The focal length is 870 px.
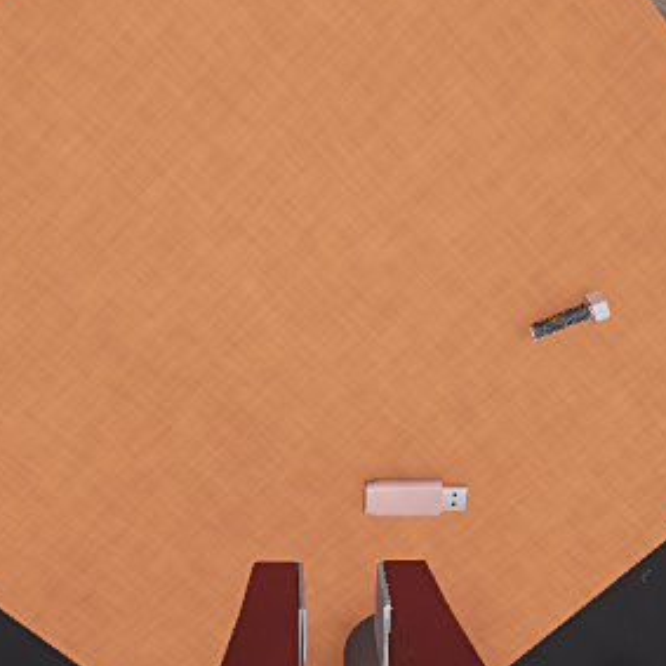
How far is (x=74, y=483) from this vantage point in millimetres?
394

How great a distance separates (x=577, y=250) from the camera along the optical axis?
385 mm

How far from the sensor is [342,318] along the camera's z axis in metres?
0.38

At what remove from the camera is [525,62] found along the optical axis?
36.1 centimetres

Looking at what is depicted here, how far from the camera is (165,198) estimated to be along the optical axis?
0.36m

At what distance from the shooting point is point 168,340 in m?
0.38

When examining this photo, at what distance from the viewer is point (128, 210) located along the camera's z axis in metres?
0.36

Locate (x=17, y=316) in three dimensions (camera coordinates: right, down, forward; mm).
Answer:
(-135, -7, 370)

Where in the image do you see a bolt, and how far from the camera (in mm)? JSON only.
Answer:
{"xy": [573, 316], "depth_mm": 384}

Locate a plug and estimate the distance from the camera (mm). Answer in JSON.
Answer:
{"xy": [413, 497], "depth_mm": 402}

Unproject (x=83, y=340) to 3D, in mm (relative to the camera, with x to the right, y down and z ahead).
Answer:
(-108, 3, 375)

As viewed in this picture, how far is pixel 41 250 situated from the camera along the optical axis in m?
0.36
